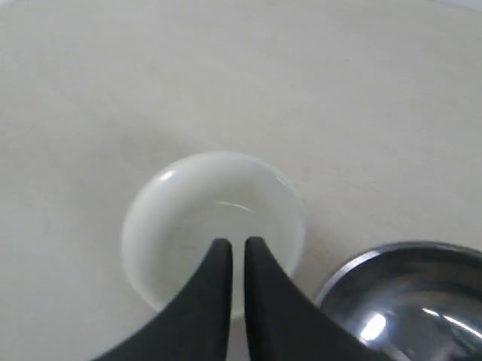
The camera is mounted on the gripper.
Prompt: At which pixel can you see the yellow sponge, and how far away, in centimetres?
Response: Not in view

Prompt: In this wrist-cam shot, is the white bowl near (204, 213) right of the fingers? True or false?
Response: False

